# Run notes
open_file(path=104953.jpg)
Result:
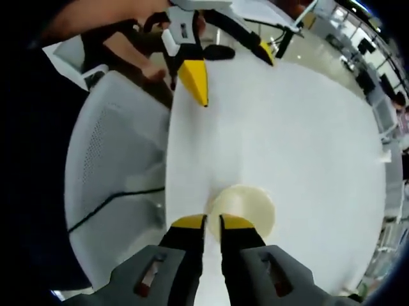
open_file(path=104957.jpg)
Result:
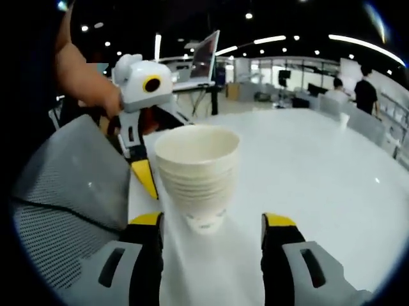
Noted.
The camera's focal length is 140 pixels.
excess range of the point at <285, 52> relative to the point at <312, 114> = 287 centimetres
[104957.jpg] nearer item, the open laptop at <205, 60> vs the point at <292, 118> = The open laptop at <205, 60>
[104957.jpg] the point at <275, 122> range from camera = 51 centimetres
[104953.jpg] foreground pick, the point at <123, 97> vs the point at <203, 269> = The point at <123, 97>
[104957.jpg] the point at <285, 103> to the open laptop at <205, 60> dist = 486 centimetres
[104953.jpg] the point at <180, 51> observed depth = 10 centimetres
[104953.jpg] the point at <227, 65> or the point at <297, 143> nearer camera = The point at <297, 143>
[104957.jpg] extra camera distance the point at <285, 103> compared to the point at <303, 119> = 360 centimetres
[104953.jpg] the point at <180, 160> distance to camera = 26 centimetres
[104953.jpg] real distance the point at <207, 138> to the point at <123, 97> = 18 centimetres
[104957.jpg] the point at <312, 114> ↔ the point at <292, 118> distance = 35 centimetres
